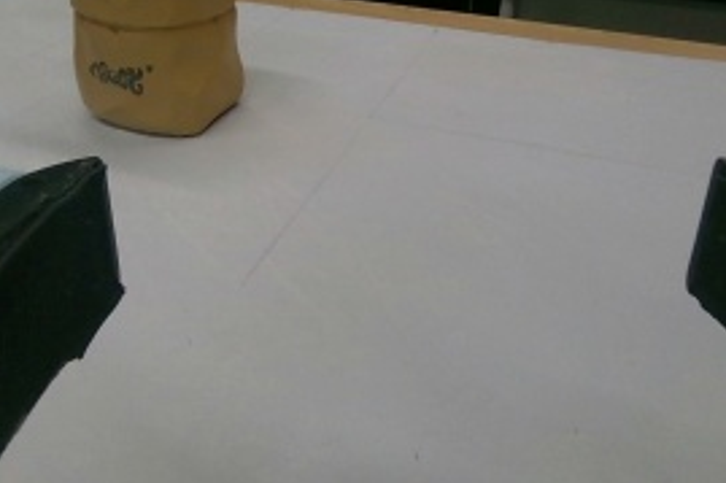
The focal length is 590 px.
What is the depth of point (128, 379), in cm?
17.5
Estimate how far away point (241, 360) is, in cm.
18.2
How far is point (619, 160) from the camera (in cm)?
28.2
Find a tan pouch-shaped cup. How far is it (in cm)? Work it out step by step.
Location: (157, 41)
Opposite edges: (73, 47), (235, 39)
Size in the image = √((235 − 73)² + (47 − 39)²) = 162 px
Actual size ≈ 7.8 cm
Distance from the camera = focal length × actual size ÷ size in the image = 590 × 7.8 ÷ 162 = 28.4 cm
